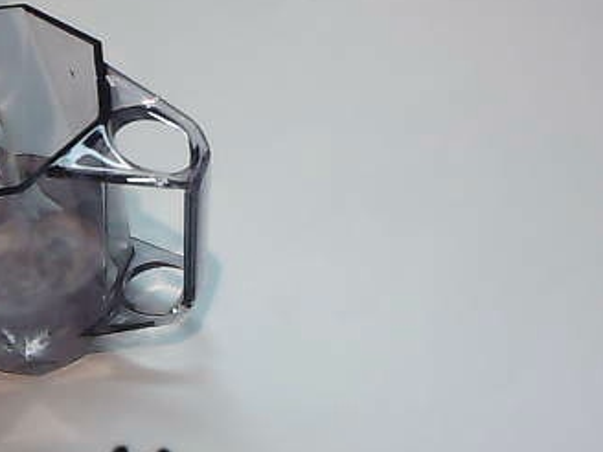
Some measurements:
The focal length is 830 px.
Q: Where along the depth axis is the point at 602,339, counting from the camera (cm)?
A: The point at 602,339 sits about 30 cm away.
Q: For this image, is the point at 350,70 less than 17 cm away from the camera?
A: No
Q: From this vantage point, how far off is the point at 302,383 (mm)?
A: I'd say 286 mm.
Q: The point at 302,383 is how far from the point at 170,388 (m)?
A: Around 0.04 m.
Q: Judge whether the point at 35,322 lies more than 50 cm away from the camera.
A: No
